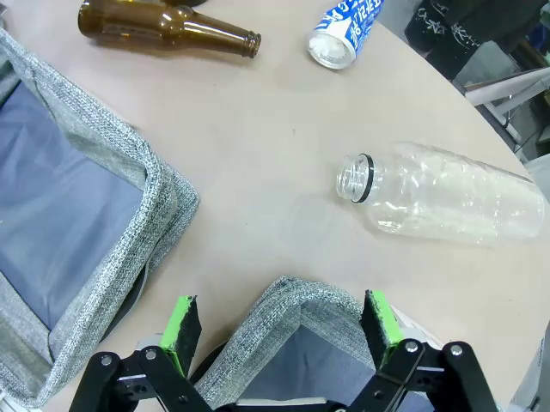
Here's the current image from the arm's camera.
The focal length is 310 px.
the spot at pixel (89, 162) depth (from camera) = 247 mm
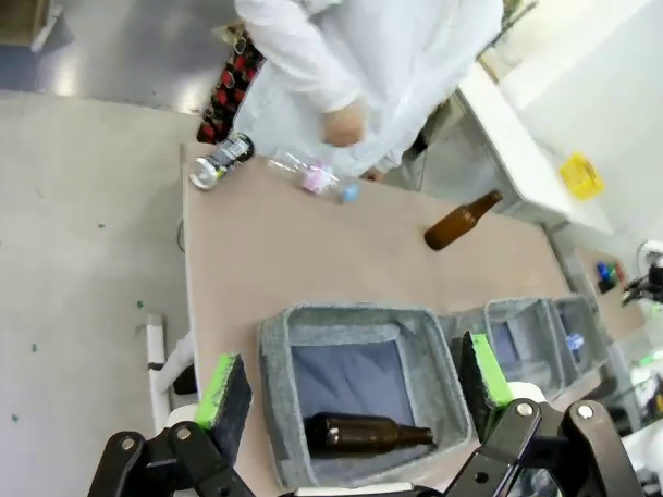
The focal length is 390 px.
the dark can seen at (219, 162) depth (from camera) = 556 mm
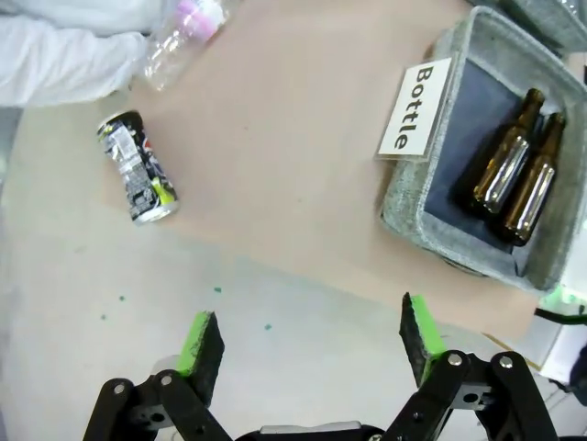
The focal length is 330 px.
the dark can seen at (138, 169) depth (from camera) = 295 mm
